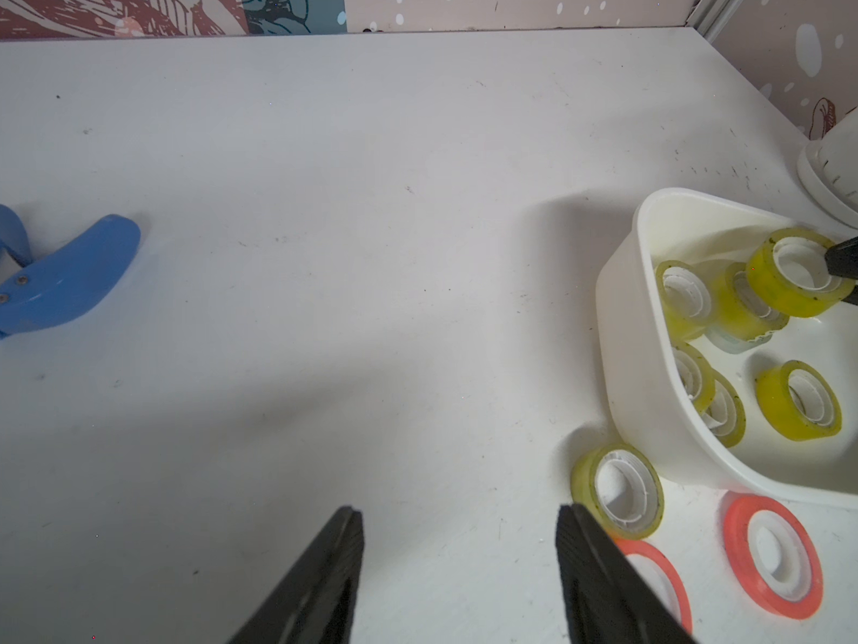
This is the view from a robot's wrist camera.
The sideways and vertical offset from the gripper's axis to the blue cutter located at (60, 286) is 17 cm to the left and 3 cm up.
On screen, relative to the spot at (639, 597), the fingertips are higher.
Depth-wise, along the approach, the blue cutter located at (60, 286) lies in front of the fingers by 8 cm.
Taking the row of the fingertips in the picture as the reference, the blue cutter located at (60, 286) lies above it.
